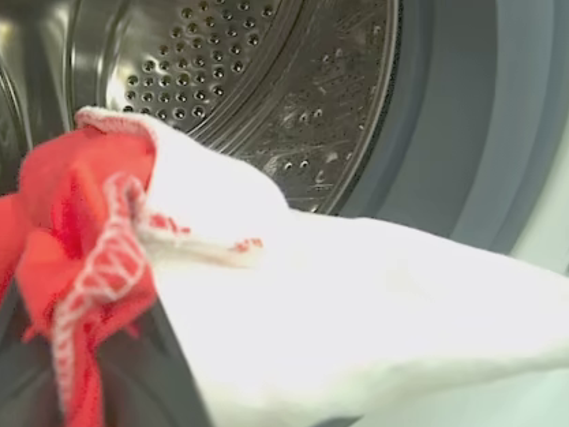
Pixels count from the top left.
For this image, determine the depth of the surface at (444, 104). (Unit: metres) about 0.237 m
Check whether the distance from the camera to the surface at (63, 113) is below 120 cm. yes
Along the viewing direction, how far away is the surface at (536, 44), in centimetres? about 21.4 cm
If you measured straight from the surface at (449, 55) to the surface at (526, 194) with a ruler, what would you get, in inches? about 2.2 in
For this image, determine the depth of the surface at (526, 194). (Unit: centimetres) about 24.8 cm
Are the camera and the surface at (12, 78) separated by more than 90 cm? no
